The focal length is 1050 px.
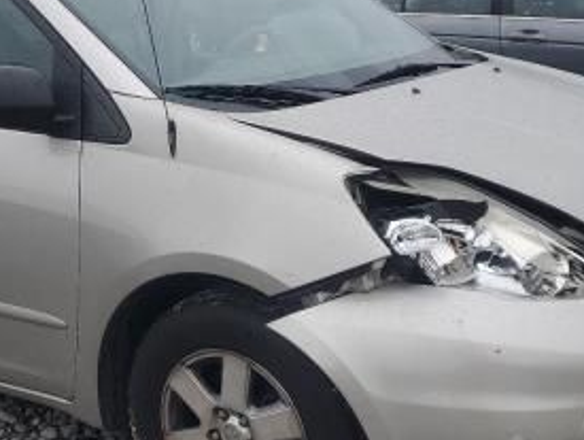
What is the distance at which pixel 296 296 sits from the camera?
254 centimetres

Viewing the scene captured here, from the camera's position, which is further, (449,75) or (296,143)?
(449,75)

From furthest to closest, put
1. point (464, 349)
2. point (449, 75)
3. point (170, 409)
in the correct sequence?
point (449, 75) > point (170, 409) > point (464, 349)

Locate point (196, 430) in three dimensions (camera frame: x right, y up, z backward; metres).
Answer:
(-0.26, -0.56, -2.80)

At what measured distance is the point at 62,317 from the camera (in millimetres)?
2965

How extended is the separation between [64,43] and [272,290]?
3.22 ft

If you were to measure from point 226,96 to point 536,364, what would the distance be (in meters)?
1.10

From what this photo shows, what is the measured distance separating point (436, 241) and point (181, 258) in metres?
0.64

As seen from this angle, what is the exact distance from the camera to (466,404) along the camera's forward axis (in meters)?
2.42

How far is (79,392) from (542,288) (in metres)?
1.35

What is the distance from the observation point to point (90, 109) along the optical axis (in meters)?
2.89

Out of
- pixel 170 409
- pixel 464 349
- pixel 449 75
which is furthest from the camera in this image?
pixel 449 75

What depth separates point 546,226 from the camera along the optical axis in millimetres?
2590

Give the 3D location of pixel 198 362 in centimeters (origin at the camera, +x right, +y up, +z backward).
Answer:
(-25, -37, -275)

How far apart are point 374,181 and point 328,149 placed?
145 mm

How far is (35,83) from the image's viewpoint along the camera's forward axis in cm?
280

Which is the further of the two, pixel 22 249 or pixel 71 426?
pixel 71 426

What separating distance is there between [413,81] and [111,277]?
115 centimetres

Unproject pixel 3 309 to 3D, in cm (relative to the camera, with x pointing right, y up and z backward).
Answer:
(-86, -27, -307)

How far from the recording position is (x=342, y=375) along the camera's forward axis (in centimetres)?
248

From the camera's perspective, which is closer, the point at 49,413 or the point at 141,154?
the point at 141,154

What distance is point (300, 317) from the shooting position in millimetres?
2528

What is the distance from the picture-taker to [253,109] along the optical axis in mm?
2846
